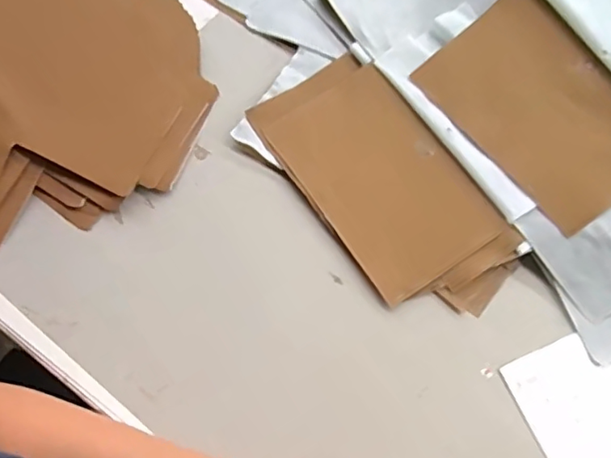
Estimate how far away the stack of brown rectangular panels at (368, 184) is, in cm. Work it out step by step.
Edges: (290, 89), (479, 313)
True size ≈ 26.7 cm
Size in the image = √((479 - 290)² + (313 - 89)²) = 293 px
Focal length ≈ 570 px
Distance = focal length · true size / size in the image = 570 · 26.7 / 293 = 51.9 cm
